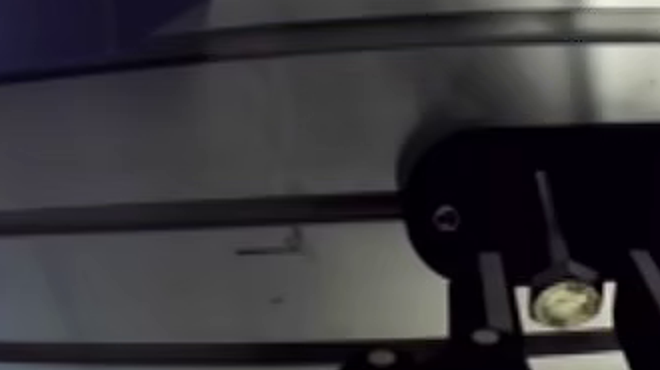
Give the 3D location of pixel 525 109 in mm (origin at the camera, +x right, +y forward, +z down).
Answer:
(53, 204, -21)

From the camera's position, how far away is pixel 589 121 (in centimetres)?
20.3

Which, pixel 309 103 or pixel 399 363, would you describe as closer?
pixel 399 363

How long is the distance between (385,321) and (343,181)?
0.05m

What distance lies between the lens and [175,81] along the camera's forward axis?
212mm

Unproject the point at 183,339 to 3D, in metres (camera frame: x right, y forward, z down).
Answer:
(-0.048, 0.244, 0.050)

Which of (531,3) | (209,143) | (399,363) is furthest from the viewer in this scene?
(209,143)

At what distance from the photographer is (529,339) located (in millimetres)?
232

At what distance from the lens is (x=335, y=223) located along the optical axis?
224mm

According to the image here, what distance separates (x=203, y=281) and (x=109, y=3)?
119mm

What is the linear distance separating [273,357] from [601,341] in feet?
0.35

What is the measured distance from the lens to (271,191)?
0.725 ft

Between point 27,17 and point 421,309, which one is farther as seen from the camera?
point 421,309

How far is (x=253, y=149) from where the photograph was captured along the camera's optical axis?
0.712ft

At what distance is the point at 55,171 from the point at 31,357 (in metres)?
0.08

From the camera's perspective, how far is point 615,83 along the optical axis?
198 millimetres

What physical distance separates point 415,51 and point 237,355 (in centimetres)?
11.6

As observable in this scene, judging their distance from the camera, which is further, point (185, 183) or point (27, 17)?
point (185, 183)

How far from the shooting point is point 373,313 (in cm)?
23.3

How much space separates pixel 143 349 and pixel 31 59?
0.14 metres

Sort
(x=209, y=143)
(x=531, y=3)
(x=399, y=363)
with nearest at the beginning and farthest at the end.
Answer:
(x=399, y=363), (x=531, y=3), (x=209, y=143)

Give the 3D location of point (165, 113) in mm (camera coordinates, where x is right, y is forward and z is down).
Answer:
(-47, 216, -21)

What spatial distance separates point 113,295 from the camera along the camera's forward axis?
0.24 meters
